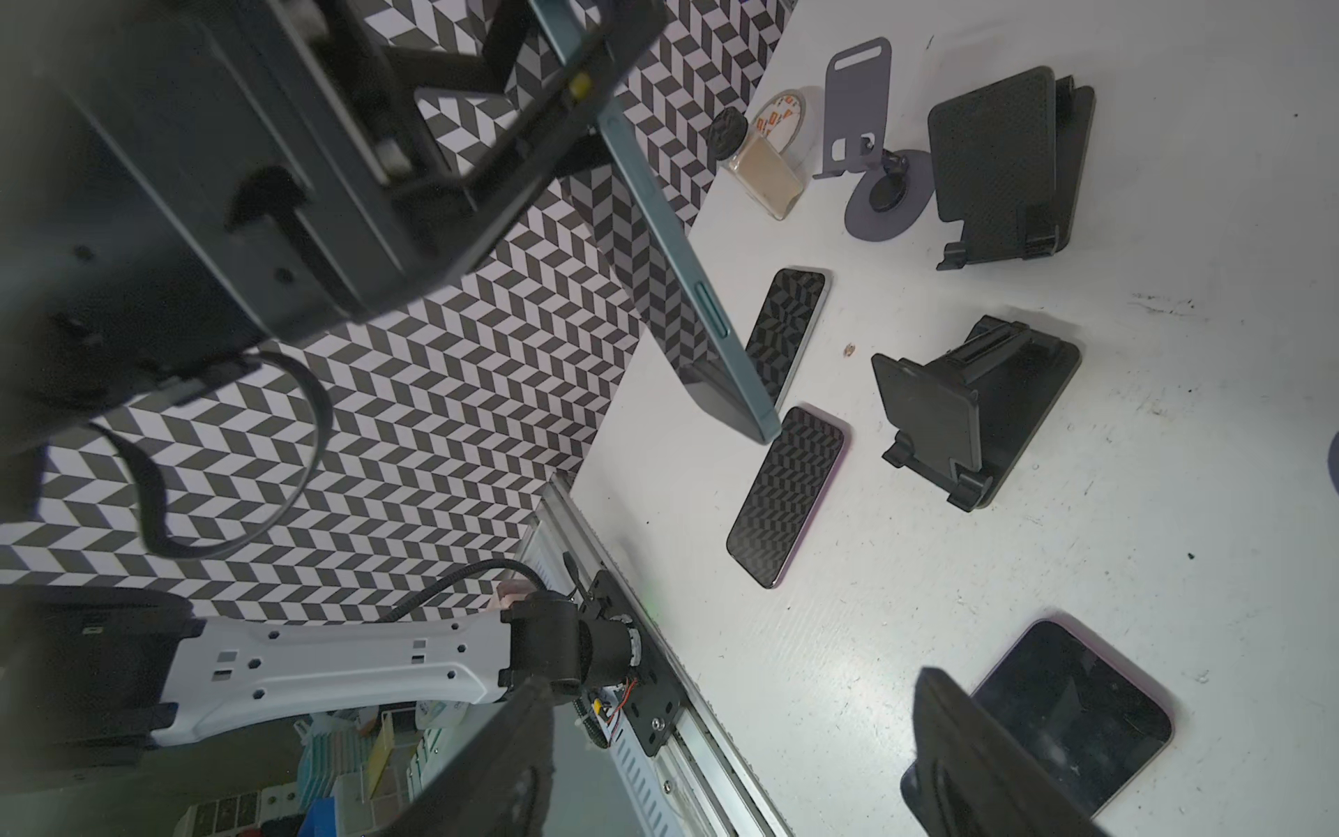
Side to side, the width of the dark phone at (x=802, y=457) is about 6.2 centimetres.
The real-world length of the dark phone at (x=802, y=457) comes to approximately 14.3 centimetres.
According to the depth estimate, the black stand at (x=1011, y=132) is 26.9 centimetres from the camera.
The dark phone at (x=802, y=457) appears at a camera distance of 41.4 centimetres.
